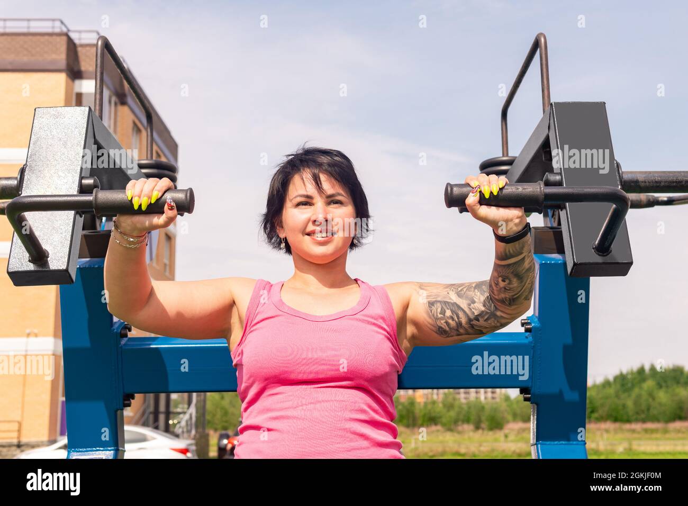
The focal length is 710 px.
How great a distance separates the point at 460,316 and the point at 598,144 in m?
0.49

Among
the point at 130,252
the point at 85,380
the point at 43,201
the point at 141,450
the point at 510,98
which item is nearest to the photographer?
the point at 43,201

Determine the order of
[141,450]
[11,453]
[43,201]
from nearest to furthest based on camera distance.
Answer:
[43,201], [141,450], [11,453]

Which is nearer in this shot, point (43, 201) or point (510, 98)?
point (43, 201)

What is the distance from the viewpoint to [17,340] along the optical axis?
13.5 metres

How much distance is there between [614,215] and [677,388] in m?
29.4

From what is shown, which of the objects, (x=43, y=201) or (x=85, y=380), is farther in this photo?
(x=85, y=380)

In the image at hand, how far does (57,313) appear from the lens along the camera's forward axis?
45.8 ft

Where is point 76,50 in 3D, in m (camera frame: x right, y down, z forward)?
(-5.56, -4.20, 14.65)

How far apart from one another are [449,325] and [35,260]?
35.7 inches

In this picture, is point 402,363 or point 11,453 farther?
point 11,453

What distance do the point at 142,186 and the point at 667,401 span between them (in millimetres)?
28526

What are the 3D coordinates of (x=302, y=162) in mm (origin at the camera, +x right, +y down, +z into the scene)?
(-99, -217, 1686)

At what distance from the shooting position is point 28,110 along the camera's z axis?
1428 centimetres

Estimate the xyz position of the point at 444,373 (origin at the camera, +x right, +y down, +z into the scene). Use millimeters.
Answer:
(246, 294, 1722)

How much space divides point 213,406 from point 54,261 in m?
26.7

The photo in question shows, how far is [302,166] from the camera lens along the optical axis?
5.48 feet

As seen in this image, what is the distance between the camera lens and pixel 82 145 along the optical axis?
156 cm

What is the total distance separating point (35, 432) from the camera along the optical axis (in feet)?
43.1

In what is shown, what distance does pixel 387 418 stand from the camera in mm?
1485

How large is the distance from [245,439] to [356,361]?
0.28 meters

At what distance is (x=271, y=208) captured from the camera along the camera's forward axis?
174cm

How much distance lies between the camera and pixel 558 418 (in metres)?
1.72
